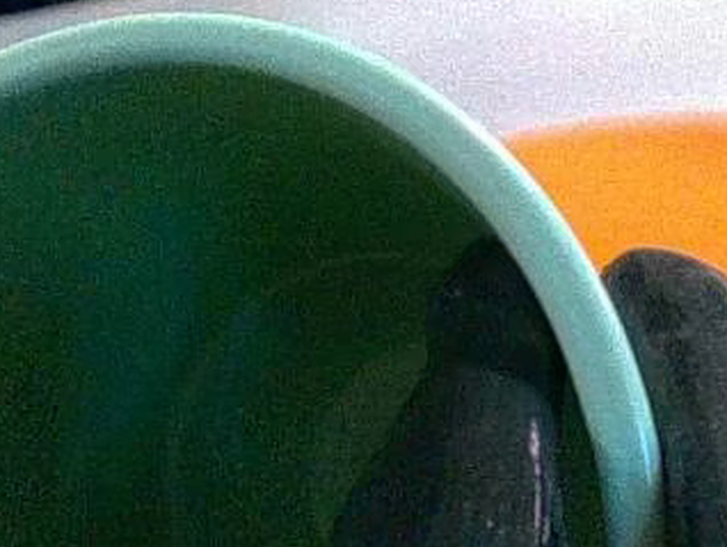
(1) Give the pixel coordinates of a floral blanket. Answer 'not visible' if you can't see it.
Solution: not visible
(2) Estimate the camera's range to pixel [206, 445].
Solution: The distance from the camera to pixel [206, 445] is 141 mm.
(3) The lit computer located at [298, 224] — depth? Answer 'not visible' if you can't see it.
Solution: not visible
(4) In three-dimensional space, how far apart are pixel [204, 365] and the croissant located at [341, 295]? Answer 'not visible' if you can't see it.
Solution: not visible
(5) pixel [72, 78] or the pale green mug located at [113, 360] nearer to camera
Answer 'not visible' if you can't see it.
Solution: From the camera's viewpoint, the closer of pixel [72, 78] and the pale green mug located at [113, 360] is pixel [72, 78].
